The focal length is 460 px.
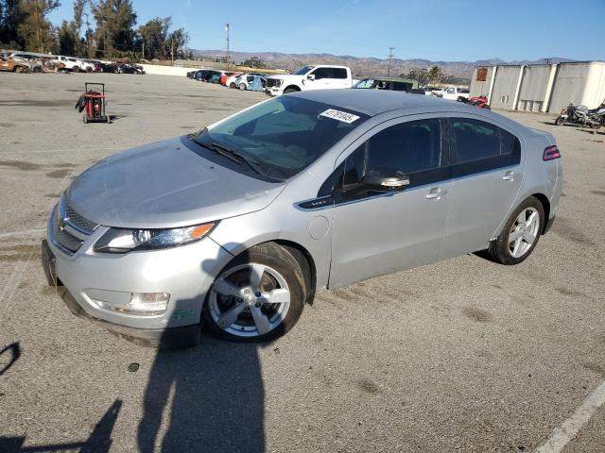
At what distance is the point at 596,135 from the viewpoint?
21219mm

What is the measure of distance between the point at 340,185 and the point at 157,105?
59.8ft

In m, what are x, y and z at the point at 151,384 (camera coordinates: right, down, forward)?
(-0.86, 0.90, 2.64)

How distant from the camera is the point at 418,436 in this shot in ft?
8.02

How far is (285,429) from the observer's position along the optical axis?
2.41 meters

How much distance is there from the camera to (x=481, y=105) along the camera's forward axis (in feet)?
94.9

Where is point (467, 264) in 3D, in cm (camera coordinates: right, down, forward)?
(166, 39, 468)

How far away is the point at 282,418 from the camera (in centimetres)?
248

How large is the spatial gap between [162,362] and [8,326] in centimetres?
109

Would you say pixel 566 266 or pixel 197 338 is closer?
pixel 197 338

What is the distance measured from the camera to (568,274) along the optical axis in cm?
464

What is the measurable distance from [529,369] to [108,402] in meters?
2.61

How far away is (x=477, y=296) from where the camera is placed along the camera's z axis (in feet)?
13.2

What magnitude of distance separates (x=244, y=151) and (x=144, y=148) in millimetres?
1005

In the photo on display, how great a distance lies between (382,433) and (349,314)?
3.83 ft

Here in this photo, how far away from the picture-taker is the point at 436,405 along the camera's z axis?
2.68 m

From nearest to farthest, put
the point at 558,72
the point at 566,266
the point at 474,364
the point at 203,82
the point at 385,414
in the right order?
the point at 385,414
the point at 474,364
the point at 566,266
the point at 558,72
the point at 203,82

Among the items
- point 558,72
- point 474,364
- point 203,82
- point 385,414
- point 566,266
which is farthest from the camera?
point 203,82

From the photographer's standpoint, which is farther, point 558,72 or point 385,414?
point 558,72

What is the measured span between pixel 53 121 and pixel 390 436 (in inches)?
513

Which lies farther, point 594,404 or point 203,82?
point 203,82

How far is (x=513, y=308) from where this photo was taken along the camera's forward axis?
3883mm

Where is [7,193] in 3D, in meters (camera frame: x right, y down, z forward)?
(-3.67, -0.40, 5.77)
